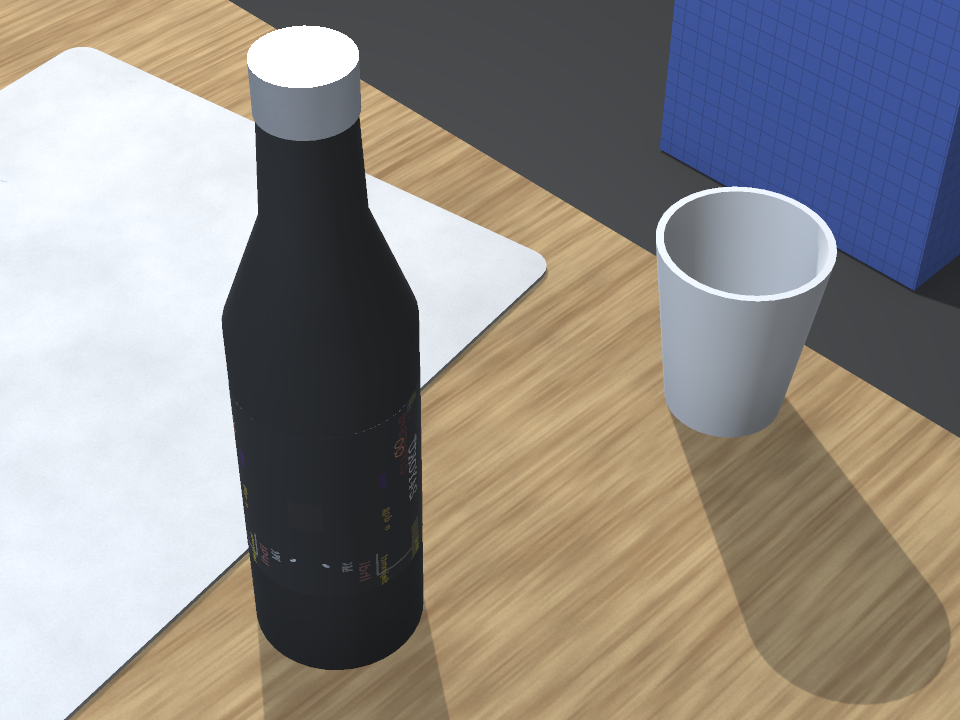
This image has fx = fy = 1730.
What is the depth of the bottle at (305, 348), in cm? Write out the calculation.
Real size ≈ 5.8 cm
Edges: (225, 351), (419, 344)
Apparent size = √((419 − 225)² + (351 − 344)²) = 194 px
Distance from the camera = focal length × real size / apparent size = 1730 × 5.8 / 194 = 51.7 cm
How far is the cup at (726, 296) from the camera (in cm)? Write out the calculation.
Real size ≈ 9.7 cm
Edges: (680, 420), (766, 190)
Apparent size = √((766 − 680)² + (420 − 190)²) = 246 px
Distance from the camera = focal length × real size / apparent size = 1730 × 9.7 / 246 = 68.2 cm
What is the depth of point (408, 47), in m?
2.296
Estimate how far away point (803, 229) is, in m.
0.664
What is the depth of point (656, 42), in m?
2.312
